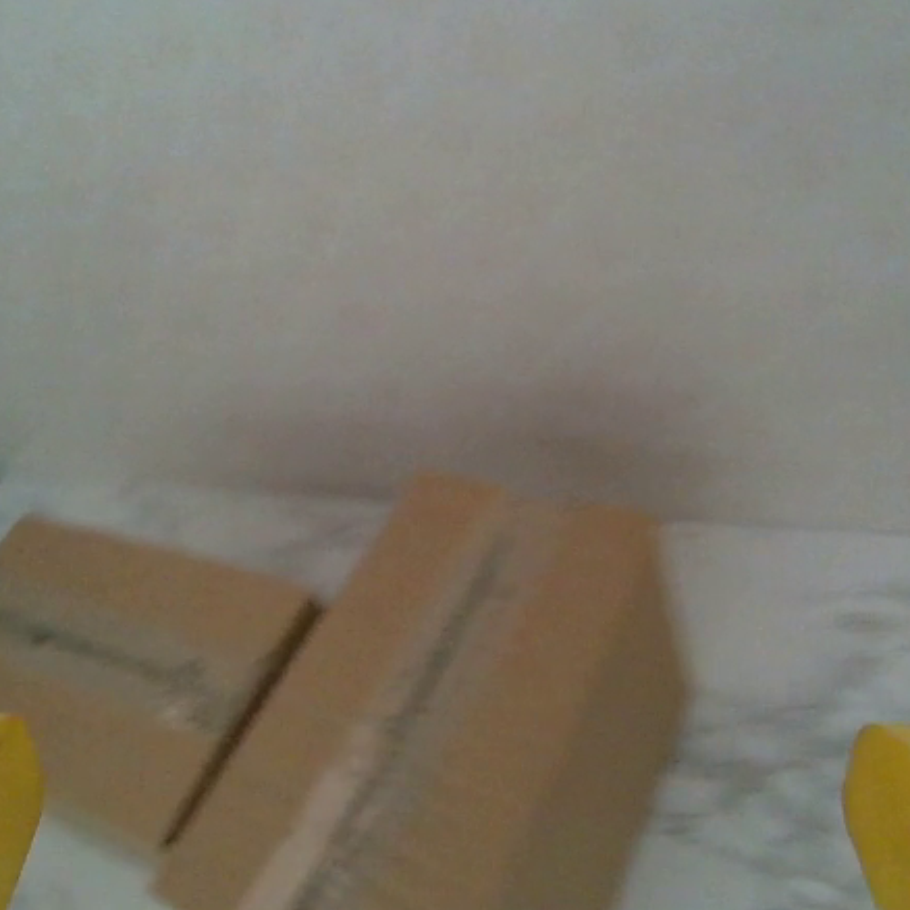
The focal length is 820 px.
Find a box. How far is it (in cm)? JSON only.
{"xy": [445, 771], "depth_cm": 32.5}
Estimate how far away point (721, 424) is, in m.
0.49
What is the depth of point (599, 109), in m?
0.36
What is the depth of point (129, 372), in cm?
63.2
